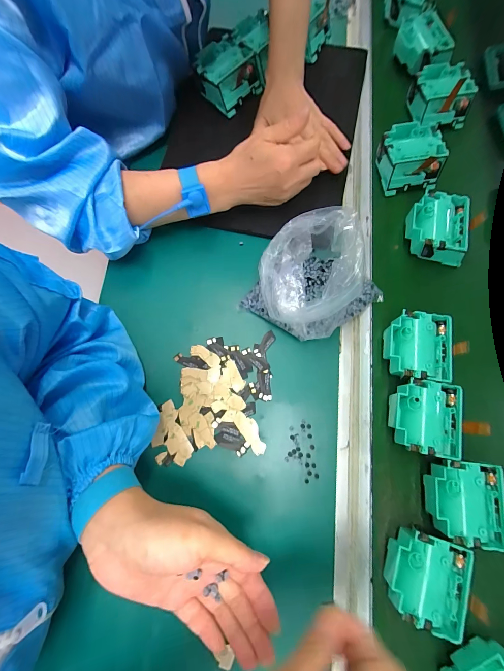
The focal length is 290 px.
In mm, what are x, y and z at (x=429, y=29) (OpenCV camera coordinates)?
(286, -493, 468)

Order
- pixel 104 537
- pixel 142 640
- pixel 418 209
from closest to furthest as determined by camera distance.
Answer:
pixel 104 537
pixel 142 640
pixel 418 209

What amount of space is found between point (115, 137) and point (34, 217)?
15.8 cm

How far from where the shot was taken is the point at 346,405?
33.2 centimetres

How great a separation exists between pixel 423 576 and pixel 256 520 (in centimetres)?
15.9

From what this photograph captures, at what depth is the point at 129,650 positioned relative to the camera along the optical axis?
0.938 ft

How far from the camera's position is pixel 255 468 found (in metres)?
0.32

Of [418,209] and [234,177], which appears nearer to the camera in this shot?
[234,177]

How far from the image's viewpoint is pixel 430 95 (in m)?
0.42

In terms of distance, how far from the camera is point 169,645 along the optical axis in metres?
0.29

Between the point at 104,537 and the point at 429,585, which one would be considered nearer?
the point at 104,537

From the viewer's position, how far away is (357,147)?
0.42m

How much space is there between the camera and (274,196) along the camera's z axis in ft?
1.12

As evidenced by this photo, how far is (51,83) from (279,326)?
12.34 inches

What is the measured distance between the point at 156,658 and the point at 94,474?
213mm

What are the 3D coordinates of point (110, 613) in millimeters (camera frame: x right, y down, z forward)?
(-145, 284, 297)

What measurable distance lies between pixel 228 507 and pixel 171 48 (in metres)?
0.52

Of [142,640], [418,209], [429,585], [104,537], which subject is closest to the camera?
[104,537]

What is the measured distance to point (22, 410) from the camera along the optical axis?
199 millimetres

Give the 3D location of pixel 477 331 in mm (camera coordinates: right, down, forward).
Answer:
(327, -6, 421)

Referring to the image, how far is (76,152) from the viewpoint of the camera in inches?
11.28

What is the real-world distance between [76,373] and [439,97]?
1.949ft
